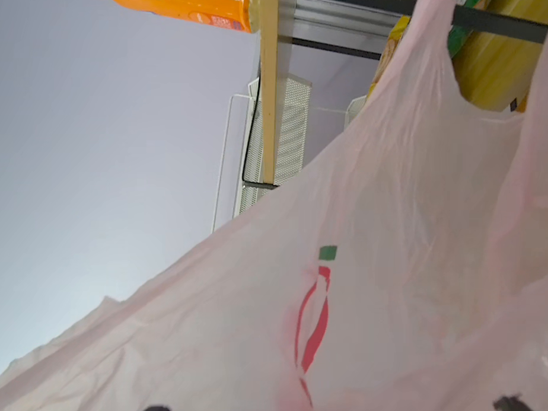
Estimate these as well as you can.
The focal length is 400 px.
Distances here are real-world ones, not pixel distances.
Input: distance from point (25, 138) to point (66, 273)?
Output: approx 0.225 m
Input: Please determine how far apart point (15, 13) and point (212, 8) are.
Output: The distance is about 0.641 m.
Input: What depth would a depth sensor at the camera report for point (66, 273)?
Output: Its depth is about 0.741 m.
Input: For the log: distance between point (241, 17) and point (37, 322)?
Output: It comes to 0.675 m.
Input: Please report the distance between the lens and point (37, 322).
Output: The depth is 0.746 m.
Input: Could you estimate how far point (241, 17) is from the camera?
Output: About 0.271 m from the camera.
